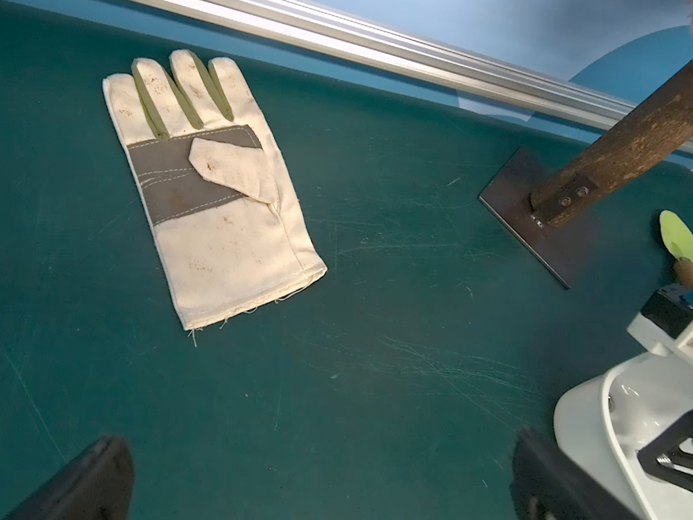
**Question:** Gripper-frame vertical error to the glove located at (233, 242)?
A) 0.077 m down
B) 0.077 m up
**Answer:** A)

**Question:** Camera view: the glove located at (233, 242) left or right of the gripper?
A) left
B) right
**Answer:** A)

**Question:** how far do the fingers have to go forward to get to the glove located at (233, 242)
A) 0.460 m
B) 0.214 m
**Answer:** B)

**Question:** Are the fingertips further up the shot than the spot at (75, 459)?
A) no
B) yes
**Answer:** B)

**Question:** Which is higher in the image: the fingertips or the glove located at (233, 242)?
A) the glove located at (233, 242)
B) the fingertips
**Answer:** A)

